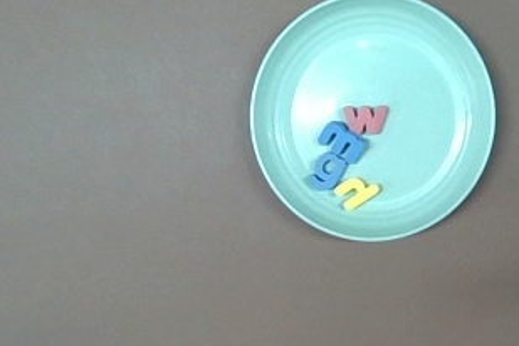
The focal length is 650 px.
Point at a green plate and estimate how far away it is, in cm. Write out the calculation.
Location: (425, 88)
Edge pixels: (251, 116), (496, 116)
Size in the image = 496 - 251 = 245 px
Actual size ≈ 19.9 cm
Depth = focal length × actual size / size in the image = 650 × 19.9 / 245 = 52.8 cm
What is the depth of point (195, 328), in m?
0.601
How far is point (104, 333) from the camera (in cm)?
60.9
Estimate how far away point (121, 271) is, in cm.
59.5
